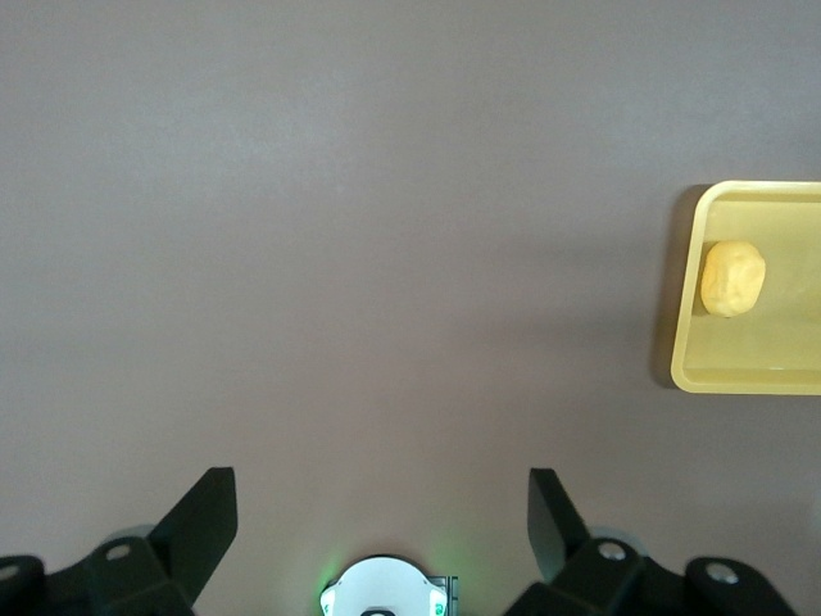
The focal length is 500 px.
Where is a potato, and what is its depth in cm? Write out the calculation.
Pixel: (731, 277)
Edges: (724, 316), (741, 241)
Size in pixels = √((741 - 724)² + (316 - 241)²) = 77 px
Actual size ≈ 8.8 cm
Depth = focal length × actual size / size in pixels = 500 × 8.8 / 77 = 57.1 cm
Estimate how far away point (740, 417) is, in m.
0.645
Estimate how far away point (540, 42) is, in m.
0.548
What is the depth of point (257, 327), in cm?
63.5
